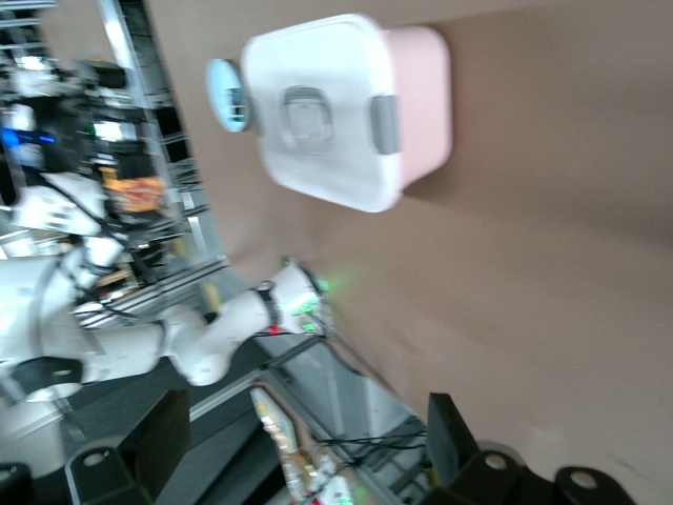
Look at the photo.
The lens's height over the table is 481 mm.
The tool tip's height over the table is 428 mm.
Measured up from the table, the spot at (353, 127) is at 155 mm.
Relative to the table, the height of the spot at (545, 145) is 0 mm.
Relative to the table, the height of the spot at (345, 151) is 154 mm.
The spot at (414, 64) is 95 mm above the table.
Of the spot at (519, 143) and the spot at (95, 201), the spot at (95, 201) is higher.
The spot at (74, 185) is 453 mm above the table.
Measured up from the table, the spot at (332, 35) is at 159 mm.
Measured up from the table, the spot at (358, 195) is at 153 mm.
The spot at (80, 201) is 454 mm above the table.
